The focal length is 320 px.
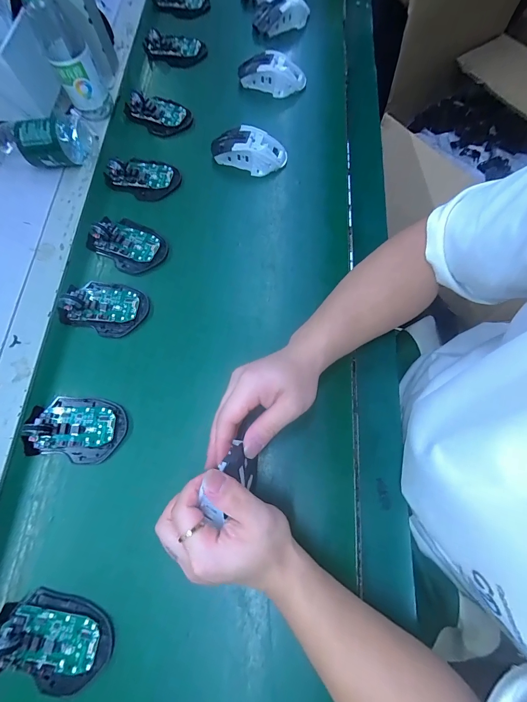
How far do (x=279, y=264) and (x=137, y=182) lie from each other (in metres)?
0.26

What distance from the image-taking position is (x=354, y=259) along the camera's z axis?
44.2 cm

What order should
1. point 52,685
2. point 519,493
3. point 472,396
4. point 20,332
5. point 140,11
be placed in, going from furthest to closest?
point 140,11 → point 20,332 → point 52,685 → point 472,396 → point 519,493

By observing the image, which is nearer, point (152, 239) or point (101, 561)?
point (101, 561)

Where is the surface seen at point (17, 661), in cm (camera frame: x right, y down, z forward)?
(-23.3, 29.4, 29.9)

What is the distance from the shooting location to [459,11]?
558 millimetres

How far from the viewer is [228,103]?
54.3 cm

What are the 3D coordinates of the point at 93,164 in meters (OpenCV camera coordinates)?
(-0.271, -0.298, 0.504)

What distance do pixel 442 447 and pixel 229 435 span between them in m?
0.18

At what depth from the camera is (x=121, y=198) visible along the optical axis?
48.2 cm

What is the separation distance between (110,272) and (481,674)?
0.65m

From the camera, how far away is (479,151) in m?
0.68

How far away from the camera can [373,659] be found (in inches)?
9.56

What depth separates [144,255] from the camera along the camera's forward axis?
1.449ft

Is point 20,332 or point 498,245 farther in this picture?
point 20,332

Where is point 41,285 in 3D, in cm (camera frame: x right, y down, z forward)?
(-31.2, -9.2, 44.3)

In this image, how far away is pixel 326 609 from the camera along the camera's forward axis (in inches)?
10.09

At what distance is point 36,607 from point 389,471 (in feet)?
1.28

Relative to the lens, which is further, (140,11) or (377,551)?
(140,11)

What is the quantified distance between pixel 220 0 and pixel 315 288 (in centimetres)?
65.9

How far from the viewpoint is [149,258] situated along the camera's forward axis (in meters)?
0.44

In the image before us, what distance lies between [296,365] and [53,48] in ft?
1.89

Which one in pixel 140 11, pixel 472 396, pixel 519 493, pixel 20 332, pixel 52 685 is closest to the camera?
pixel 519 493
